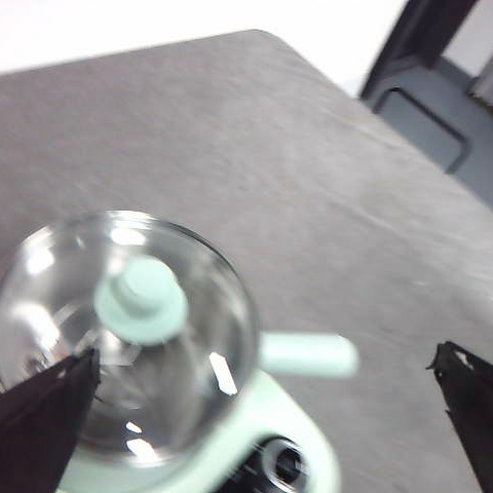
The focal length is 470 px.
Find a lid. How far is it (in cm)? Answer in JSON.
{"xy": [124, 282], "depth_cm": 25.1}
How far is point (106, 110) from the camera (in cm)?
58.9
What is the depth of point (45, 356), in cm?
26.3
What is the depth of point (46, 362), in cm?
26.1
